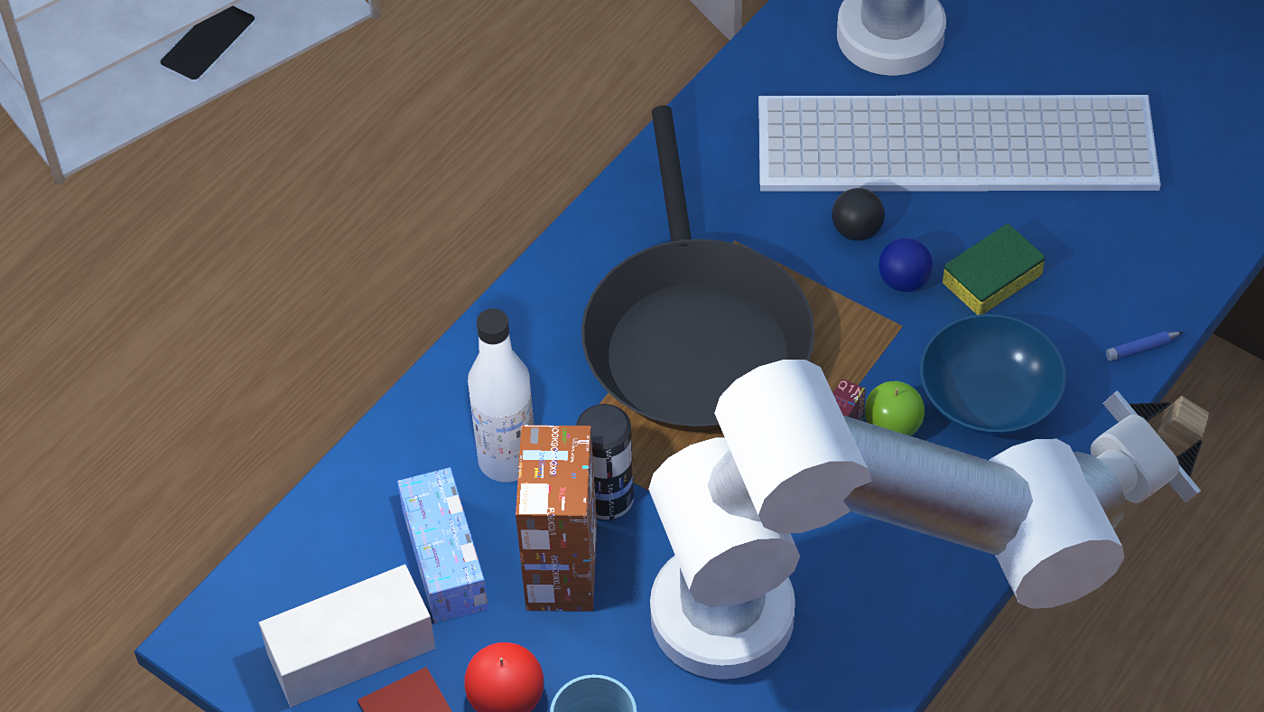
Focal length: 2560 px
Operator: So how far away from us is the ball at (858, 214) in this picture, in metres? Roughly is fine. Just the number.
Robot: 2.7
Operator: Say the depth of point (746, 498). Report lengths in metres. Roughly is fine. Just the number.
Robot: 2.3
Operator: I'd like the distance from the camera to the keyboard at (957, 143). Report lengths in metres. Roughly is fine. Just the number.
Robot: 2.8
Operator: depth of the box at (442, 545)
Report lengths in metres. Roughly is fine. Just the number.
Robot: 2.5
Operator: Find the depth of point (893, 626). Report lengths in metres. Roughly is fine. Just the number.
Robot: 2.5
